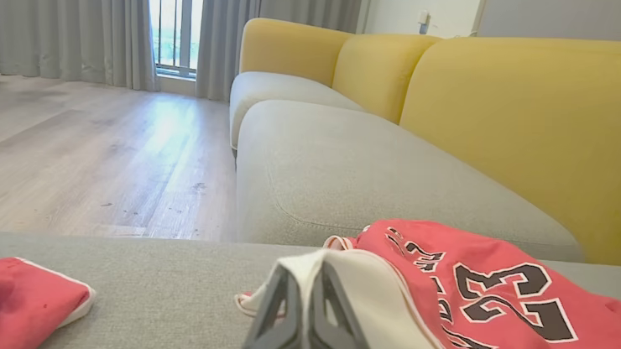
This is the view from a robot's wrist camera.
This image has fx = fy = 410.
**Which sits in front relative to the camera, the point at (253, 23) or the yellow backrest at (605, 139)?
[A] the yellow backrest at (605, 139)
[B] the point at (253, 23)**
[A] the yellow backrest at (605, 139)

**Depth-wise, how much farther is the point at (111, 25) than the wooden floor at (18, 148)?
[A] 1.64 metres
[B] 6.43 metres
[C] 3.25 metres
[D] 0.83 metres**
[A] 1.64 metres

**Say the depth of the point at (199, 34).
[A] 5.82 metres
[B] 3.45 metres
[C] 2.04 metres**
[B] 3.45 metres

